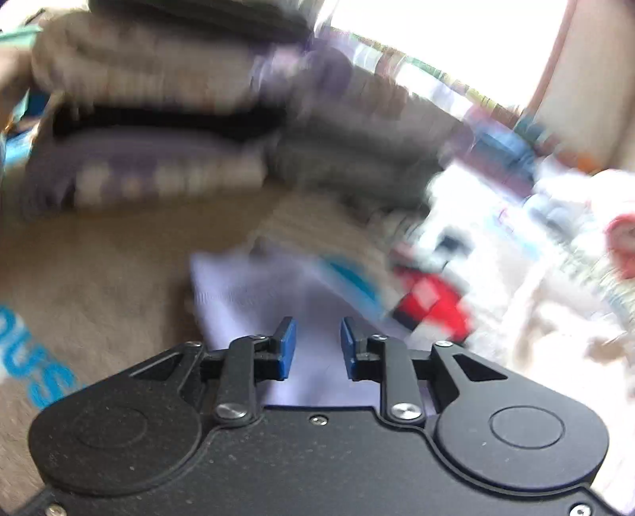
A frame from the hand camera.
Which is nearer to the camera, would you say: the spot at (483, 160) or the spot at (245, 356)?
The spot at (245, 356) is nearer.
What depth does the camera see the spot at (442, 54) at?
126.2cm or so.
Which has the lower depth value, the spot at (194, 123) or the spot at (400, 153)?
Looks like the spot at (194, 123).
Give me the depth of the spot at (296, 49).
The spot at (296, 49) sits about 22.2cm away.
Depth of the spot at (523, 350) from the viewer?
That's 24.6cm.
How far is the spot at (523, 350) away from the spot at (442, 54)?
approx 165.0cm
